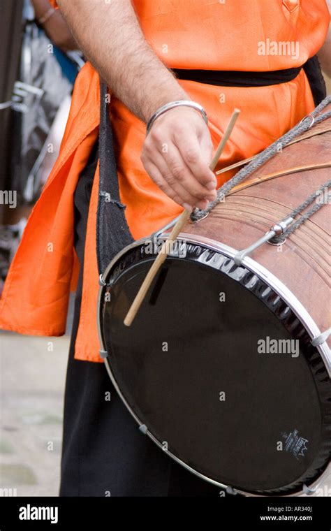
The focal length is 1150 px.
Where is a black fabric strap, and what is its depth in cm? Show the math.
Pixel: (109, 194)
Edge pixels: (100, 79), (103, 271)
Apparent size = sqrt((103 - 100)^2 + (271 - 79)^2) = 192 px
Real size: about 28.2 cm
Depth = focal length * real size / apparent size = 1150 * 28.2 / 192 = 168.9 cm
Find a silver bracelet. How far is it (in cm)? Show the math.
Pixel: (173, 107)
Edge pixels: (148, 120), (201, 105)
Apparent size = sqrt((201 - 148)^2 + (120 - 105)^2) = 55 px
Real size: about 7.0 cm
Depth = focal length * real size / apparent size = 1150 * 7.0 / 55 = 146.4 cm
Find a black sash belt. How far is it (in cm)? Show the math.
Pixel: (238, 77)
Edge pixels: (175, 75), (295, 76)
Apparent size = sqrt((295 - 175)^2 + (76 - 75)^2) = 120 px
Real size: about 18.0 cm
Depth = focal length * real size / apparent size = 1150 * 18.0 / 120 = 172.5 cm
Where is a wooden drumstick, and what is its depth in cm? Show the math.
Pixel: (174, 233)
Edge pixels: (126, 325), (239, 111)
Apparent size = sqrt((239 - 126)^2 + (325 - 111)^2) = 242 px
Real size: about 32.1 cm
Depth = focal length * real size / apparent size = 1150 * 32.1 / 242 = 152.5 cm
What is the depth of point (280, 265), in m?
1.503
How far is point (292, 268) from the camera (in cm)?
150.9
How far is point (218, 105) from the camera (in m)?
1.705
